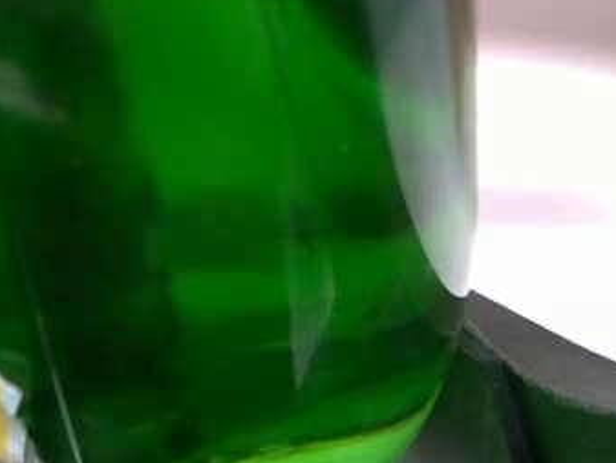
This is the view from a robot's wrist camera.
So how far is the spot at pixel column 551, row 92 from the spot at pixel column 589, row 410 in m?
0.380m
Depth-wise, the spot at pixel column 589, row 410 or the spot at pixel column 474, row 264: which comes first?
the spot at pixel column 589, row 410
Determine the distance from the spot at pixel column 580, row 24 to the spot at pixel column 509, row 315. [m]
0.382m
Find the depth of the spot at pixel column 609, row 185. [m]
0.396m
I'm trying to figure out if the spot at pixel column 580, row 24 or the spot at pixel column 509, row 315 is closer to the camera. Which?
the spot at pixel column 509, row 315
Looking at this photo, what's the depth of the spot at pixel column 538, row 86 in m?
0.413m
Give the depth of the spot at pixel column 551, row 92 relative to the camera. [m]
0.413m
